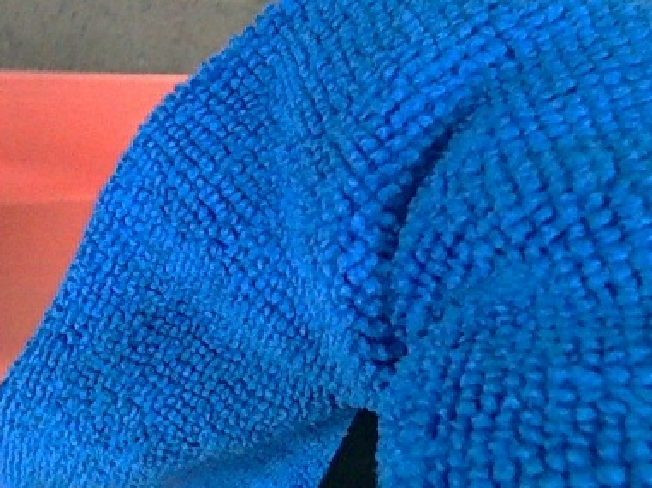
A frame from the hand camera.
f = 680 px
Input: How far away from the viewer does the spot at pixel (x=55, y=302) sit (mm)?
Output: 105 mm.
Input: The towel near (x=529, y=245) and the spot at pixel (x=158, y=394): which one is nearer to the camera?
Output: The towel near (x=529, y=245).
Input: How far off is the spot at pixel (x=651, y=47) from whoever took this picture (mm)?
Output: 65 mm.
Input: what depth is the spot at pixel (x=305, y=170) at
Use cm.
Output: 7.5 cm.
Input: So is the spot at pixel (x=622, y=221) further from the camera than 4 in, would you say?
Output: Nope.
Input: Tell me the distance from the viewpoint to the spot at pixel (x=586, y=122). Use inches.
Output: 2.5 in.
